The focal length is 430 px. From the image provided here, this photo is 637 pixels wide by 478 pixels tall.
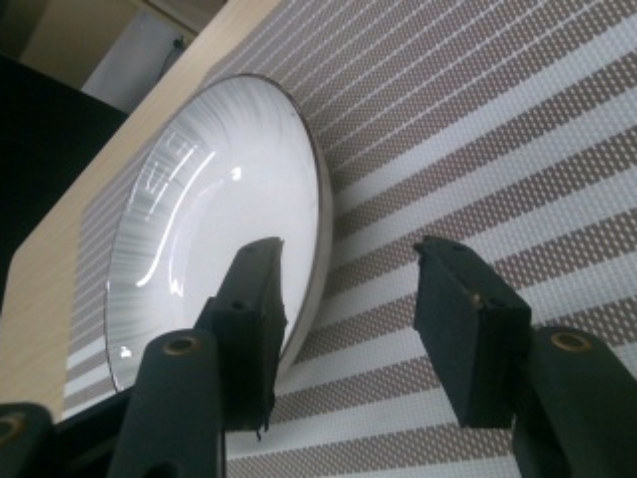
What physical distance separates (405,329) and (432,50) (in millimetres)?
116

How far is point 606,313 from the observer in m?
0.12

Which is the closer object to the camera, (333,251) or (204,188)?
(333,251)

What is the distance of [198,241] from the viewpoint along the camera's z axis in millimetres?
264

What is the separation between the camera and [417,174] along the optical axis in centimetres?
17.3

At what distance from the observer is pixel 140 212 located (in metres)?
0.28

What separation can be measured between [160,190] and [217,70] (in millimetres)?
100

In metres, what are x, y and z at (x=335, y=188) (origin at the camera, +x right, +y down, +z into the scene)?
(0.008, -0.024, 0.202)

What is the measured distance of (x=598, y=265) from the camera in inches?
4.91

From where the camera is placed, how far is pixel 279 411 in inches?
7.62

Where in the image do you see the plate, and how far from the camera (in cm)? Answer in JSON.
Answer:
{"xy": [198, 218], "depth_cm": 26.6}

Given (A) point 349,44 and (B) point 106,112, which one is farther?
(B) point 106,112

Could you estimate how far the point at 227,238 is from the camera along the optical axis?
0.25 m

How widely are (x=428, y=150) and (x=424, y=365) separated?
82mm

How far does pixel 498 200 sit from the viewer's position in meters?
0.15

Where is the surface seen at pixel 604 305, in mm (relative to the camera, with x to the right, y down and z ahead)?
(80, 19, 122)

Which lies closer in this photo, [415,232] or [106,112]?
[415,232]

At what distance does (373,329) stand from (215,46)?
25.3cm
